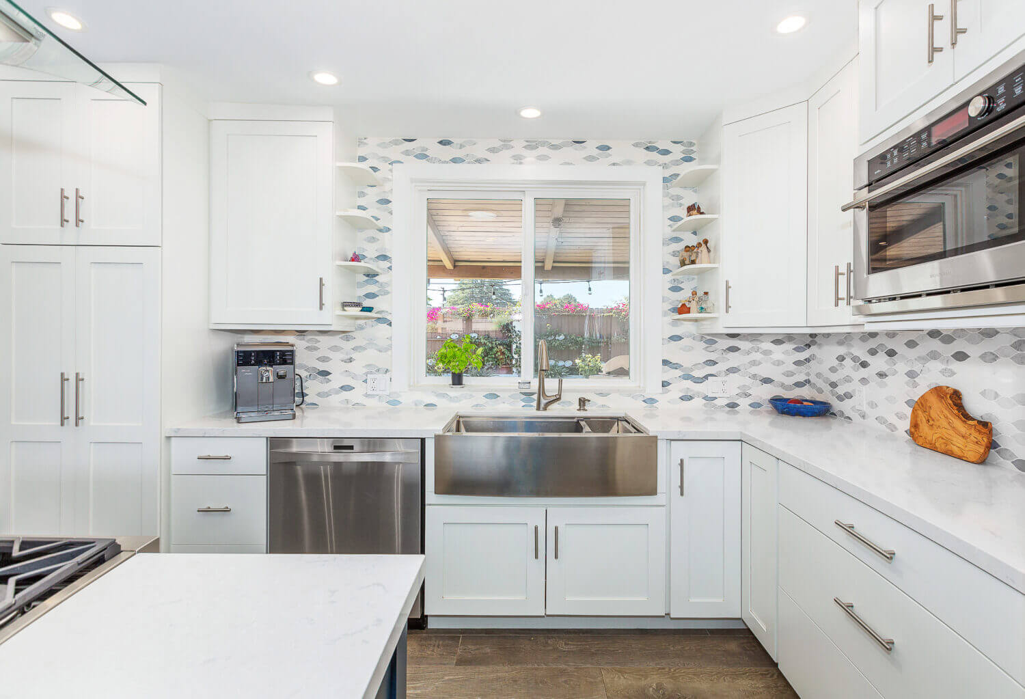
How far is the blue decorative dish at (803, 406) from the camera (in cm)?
242.8
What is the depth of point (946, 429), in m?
1.692
